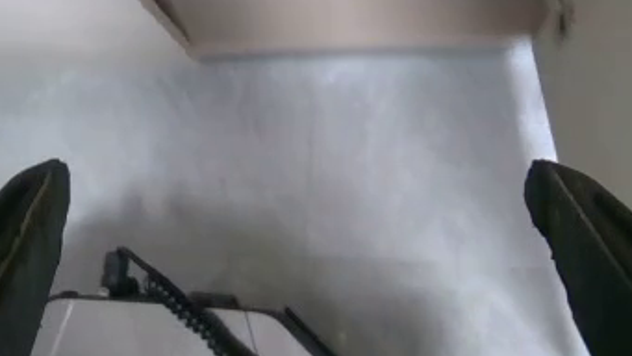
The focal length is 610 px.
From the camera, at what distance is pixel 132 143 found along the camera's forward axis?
85.2 centimetres

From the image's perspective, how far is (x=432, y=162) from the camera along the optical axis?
2.618 ft

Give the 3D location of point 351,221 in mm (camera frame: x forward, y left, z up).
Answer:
(797, -43, -57)

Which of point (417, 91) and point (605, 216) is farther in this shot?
point (417, 91)

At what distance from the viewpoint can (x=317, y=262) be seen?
79.2 centimetres

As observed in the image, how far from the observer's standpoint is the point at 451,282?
2.523ft

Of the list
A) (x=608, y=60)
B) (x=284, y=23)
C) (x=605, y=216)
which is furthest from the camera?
(x=284, y=23)

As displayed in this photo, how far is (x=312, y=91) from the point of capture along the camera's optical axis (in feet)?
2.72

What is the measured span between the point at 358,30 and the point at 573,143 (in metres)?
0.27

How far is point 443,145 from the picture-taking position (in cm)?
79.9

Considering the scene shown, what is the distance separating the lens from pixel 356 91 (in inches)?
32.33

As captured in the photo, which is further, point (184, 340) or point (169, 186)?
point (169, 186)

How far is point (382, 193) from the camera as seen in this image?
2.620 ft

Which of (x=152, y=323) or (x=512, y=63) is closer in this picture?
(x=152, y=323)

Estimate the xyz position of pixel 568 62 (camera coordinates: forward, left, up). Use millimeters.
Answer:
(577, -226, 105)

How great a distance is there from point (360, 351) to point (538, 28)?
42.6 cm

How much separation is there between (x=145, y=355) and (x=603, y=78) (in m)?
0.46

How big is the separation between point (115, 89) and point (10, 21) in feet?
0.97

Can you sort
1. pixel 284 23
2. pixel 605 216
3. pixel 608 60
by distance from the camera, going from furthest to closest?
pixel 284 23
pixel 608 60
pixel 605 216

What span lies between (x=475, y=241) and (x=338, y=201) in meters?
0.18

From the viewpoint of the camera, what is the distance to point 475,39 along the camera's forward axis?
0.69 meters

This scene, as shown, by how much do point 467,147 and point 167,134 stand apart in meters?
0.41

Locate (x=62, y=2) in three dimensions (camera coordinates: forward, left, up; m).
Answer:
(0.537, 0.233, 0.161)
